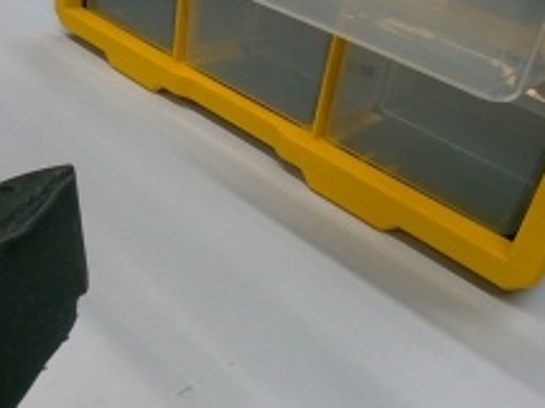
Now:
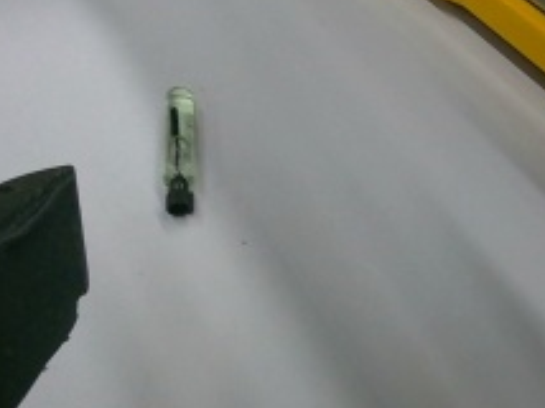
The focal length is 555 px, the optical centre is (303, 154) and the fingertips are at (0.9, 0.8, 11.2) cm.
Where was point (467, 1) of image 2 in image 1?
[191, 94]
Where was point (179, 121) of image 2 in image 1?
out of view
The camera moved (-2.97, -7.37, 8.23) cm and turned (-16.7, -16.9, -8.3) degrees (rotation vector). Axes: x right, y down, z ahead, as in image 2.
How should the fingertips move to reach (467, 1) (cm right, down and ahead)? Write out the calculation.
Match in image 1: (191, 94)
Lens distortion: small
Without the rotation = (191, 94) rotated by (16.7, 16.9, 8.3) degrees = (378, -83)
Shift in x = 378 - 467 = -89 px
Pixels from centre = 378 - 303 = 75 px
Depth = (focal length · move right - pixels from centre · move ahead) / shift = (555 · (-2.97) - 75 · 8.23) / (-89) = (-1648.35 - 617.25) / (-89) = -2265.6 / (-89) = 25.5 cm
Right of the camera = (x - centre x) · depth / focal length = (467 - 303) · 25.5 / 555 = 7.5 cm
Down from the camera = (y - centre y) · depth / focal length = (1 - 154) · 25.5 / 555 = -7.0 cm
From the fingertips = (right, down, depth) - fingertips = (7.5, -7.0, 25.5) - (0.9, 0.8, 11.2) = (6.6, -7.8, 14.3) cm
Between the fingers? no
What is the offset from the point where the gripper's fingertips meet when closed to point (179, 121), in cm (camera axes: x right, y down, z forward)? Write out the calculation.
Match in image 1: out of view, so can't triangulate
Depth by eye ≈ 19.6 cm
Right of the camera = (x - centre x) · depth / focal length = (179 - 303) · 19.6 / 555 = -4.4 cm
Down from the camera = (y - centre y) · depth / focal length = (121 - 154) · 19.6 / 555 = -1.2 cm
From the fingertips = (right, down, depth) - fingertips = (-4.4, -1.2, 19.6) - (0.9, 0.8, 11.2) = (-5.3, -2.0, 8.4) cm
Between the fingers? no
